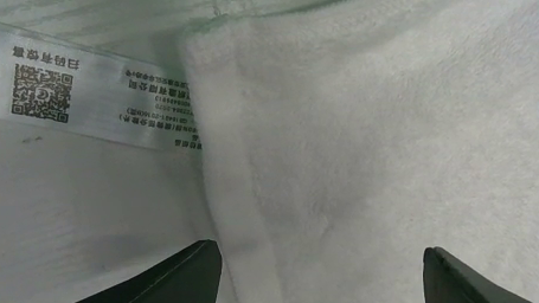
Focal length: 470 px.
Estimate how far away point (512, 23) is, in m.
0.185
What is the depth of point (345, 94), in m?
0.170
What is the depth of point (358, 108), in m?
0.174
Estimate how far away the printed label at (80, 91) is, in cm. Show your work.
True size ≈ 2.5 cm
Opposite edges: (73, 131), (89, 49)
Size in pixels = √((89 - 73)² + (131 - 49)²) = 84 px
Depth = focal length · true size / size in pixels = 470 · 2.5 / 84 = 14.0 cm
